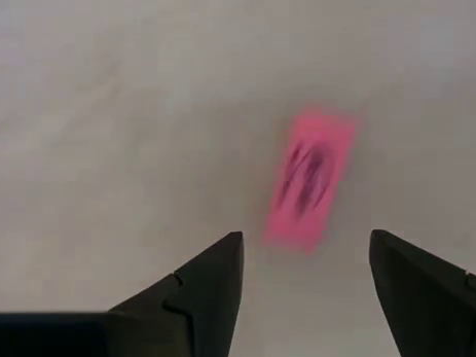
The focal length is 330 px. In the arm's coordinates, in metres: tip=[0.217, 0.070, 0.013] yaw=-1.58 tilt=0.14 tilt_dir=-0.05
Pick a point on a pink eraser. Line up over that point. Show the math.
Pink eraser: at (308, 183)
Going straight down, the gripper lands at: (300, 222)
Gap right in the image ≈ 0.003 m
Gap up in the image ≈ 0.015 m
Image right, in the arm's axes = (cos(yaw), sin(yaw)) = (cos(-1.58), sin(-1.58)) = (-0.009, -1.000)
Image up, in the arm's axes = (-sin(yaw), cos(yaw)) = (1.000, -0.009)
Move = gap right × image right + gap up × image up = 0.003 × (-0.009, -1.000) + 0.015 × (1.000, -0.009) = (0.015, -0.003) m
New position = tip + move = (0.217, 0.070) + (0.015, -0.003) = (0.232, 0.067) m
Length of the move = √(0.015² + (-0.003)²) = 0.015 m
Lined up before the move (within 0.02 m)? 0.015 < 0.02, so yes
